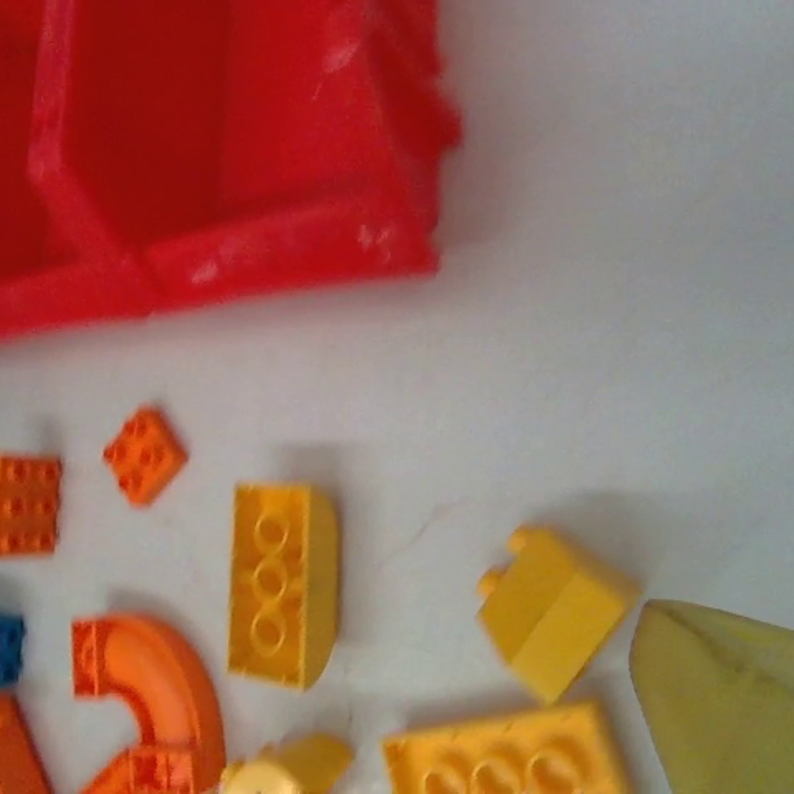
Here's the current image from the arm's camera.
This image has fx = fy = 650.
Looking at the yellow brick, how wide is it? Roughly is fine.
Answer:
about 4 cm
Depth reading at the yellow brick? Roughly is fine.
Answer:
about 21 cm
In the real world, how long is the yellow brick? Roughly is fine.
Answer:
about 6 cm
